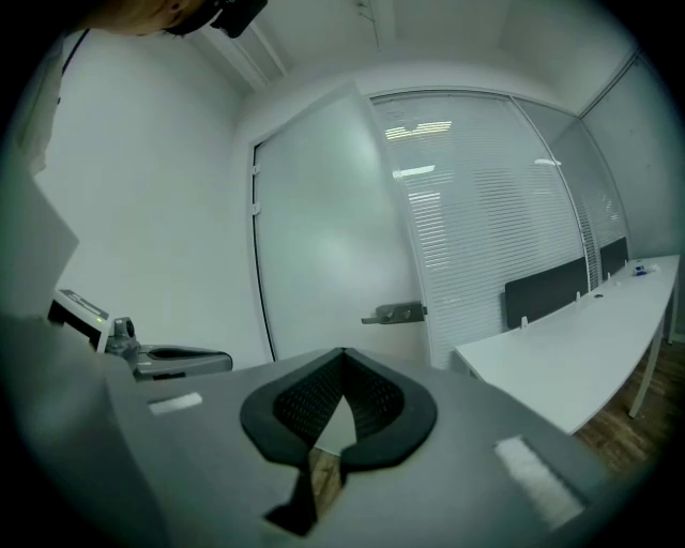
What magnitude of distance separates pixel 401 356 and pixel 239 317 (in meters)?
0.923

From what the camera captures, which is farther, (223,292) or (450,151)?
(223,292)

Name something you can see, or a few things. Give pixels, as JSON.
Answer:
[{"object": "handle", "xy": [393, 314]}]

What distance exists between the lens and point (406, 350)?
2.250 ft

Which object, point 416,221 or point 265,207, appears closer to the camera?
point 416,221

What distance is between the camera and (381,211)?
74.2 centimetres

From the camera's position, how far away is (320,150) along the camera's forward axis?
0.836 metres

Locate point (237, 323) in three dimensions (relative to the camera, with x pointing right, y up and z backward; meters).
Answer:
(-0.651, -0.314, -0.848)

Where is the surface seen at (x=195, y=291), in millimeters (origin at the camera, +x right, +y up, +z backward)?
(-814, -107, -691)

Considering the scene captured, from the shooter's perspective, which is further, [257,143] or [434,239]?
[257,143]

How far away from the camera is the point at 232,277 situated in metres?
0.881

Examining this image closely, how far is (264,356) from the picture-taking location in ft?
2.745

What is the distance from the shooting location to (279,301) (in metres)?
0.854

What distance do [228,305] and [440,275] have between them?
117.5 centimetres

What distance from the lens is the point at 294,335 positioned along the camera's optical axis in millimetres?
825

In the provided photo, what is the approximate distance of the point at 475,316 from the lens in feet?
1.991

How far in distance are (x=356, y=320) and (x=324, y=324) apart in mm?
166

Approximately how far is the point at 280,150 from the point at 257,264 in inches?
31.54
